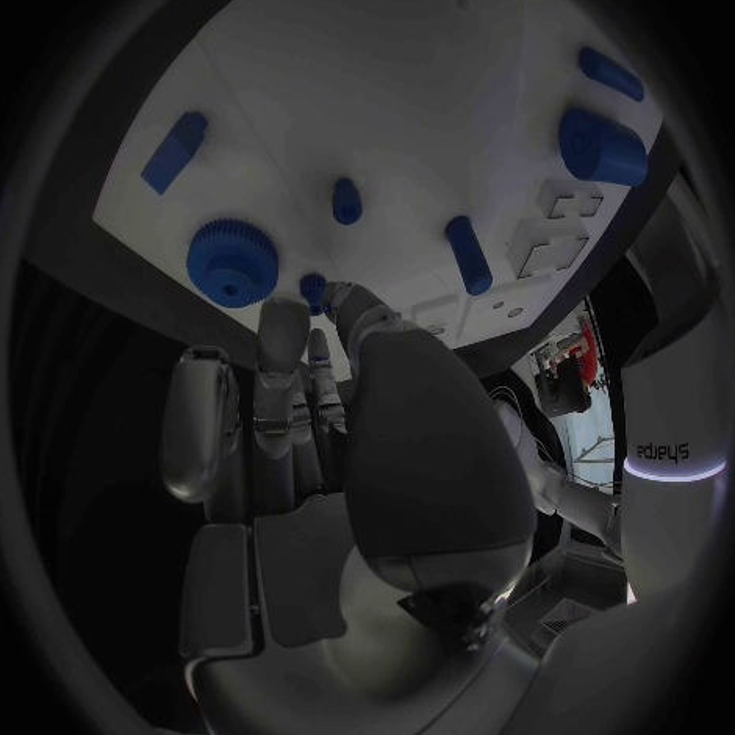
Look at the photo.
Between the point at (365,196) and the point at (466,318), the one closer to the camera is the point at (365,196).
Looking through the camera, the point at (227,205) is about 86 millimetres away.
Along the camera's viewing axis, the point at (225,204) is 85 millimetres out.
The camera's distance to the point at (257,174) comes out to 78 millimetres.
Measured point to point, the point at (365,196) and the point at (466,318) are 201 millimetres apart.
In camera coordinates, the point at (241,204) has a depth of 89 millimetres.
